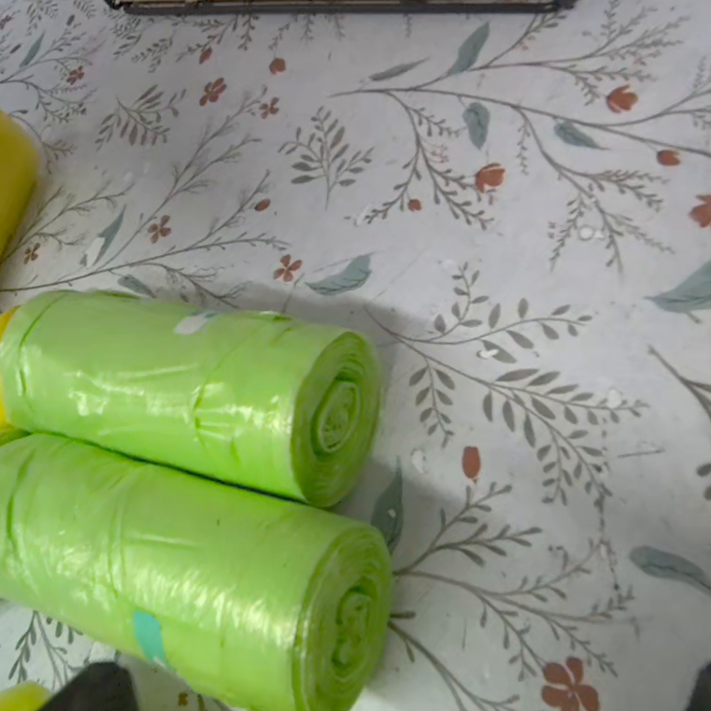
1. Let me know the length of the green roll seen at 239,397. Answer in a sentence.
The overall length of the green roll seen at 239,397 works out to 13.6 centimetres.
2. Could you estimate how far the green roll seen at 239,397 is from the camera? Answer in a sentence.
Relative to the camera, the green roll seen at 239,397 sits at a depth of 17.5 centimetres.
